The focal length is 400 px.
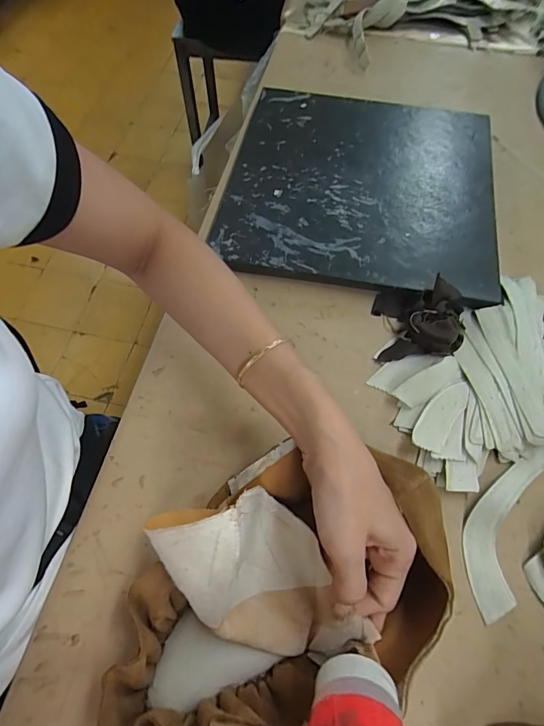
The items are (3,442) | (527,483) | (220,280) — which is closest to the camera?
(3,442)

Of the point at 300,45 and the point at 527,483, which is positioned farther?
the point at 300,45

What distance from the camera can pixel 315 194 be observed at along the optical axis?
46.1cm

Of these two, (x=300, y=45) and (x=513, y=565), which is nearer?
(x=513, y=565)

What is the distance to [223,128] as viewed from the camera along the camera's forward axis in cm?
79.2

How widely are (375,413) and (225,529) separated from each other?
200 millimetres

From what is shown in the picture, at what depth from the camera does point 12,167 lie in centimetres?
19.7

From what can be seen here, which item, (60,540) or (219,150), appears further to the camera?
(219,150)

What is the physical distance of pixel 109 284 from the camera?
1.338 meters

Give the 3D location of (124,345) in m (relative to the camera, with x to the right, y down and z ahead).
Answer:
(-0.446, -0.052, 1.209)

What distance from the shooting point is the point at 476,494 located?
337 mm

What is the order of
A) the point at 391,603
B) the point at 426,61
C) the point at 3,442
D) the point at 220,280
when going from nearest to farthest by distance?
the point at 3,442
the point at 391,603
the point at 220,280
the point at 426,61

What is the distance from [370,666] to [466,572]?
5.44 inches

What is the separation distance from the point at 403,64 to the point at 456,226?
35.4 centimetres

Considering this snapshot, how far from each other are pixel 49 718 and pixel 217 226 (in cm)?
43.8

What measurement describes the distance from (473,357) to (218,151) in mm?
699

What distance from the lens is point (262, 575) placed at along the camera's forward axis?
0.928 ft

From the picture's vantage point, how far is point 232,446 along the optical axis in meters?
0.361

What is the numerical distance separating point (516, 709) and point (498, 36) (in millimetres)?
877

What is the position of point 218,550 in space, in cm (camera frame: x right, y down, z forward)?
(-3.1, 10.7, 22.8)

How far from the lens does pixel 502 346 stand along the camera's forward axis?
0.378 m

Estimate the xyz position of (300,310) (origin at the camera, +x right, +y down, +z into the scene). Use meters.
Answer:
(0.030, -0.055, 0.420)

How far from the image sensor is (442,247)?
0.434 m
